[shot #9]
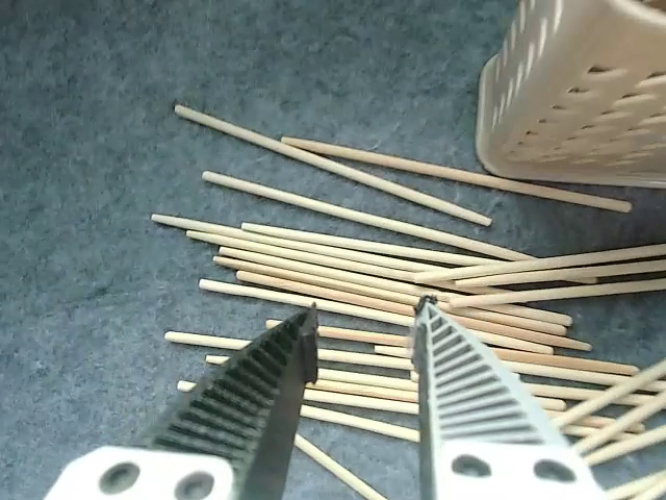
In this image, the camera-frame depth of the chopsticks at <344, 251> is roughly 0.259 metres.
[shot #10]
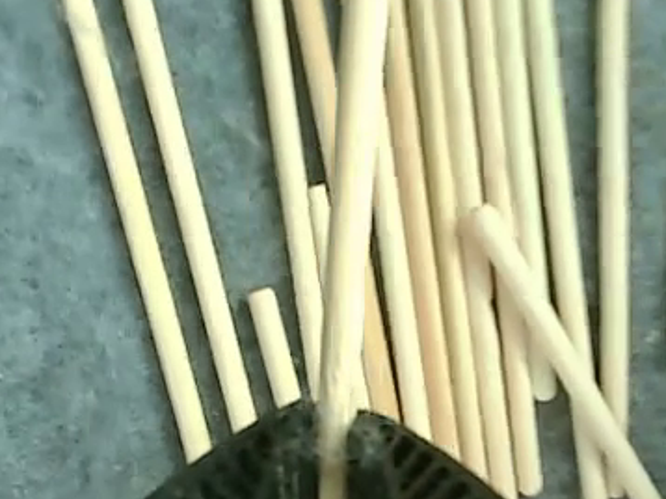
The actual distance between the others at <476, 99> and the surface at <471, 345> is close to 0.052 metres.
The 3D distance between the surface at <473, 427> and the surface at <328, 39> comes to 0.088 metres.
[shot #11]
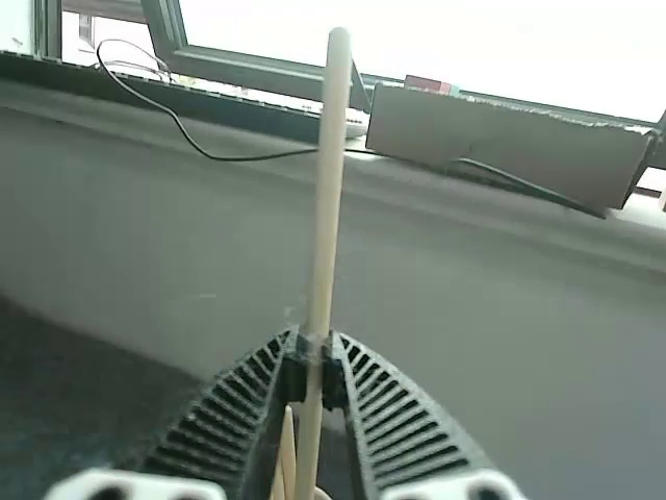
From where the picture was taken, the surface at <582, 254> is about 0.328 metres away.
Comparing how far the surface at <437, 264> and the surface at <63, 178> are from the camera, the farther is the surface at <63, 178>.
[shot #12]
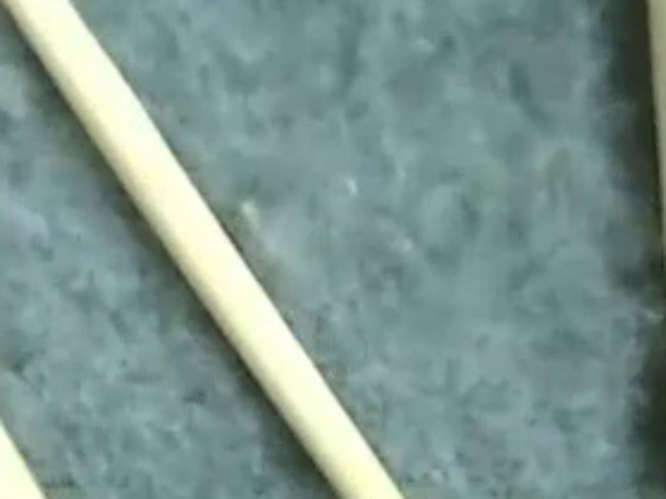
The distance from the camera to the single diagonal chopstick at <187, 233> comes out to 0.109 metres.
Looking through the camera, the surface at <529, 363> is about 0.112 metres away.
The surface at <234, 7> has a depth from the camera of 0.106 metres.
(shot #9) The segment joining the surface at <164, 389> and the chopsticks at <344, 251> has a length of 0.130 metres.
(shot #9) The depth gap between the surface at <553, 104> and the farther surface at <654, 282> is 0.073 metres.
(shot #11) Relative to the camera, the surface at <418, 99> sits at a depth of 0.328 metres.
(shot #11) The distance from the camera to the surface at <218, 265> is 0.455 metres.
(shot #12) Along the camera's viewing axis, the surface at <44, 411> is 0.116 metres out.
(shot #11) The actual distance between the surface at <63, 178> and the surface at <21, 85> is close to 0.095 metres.
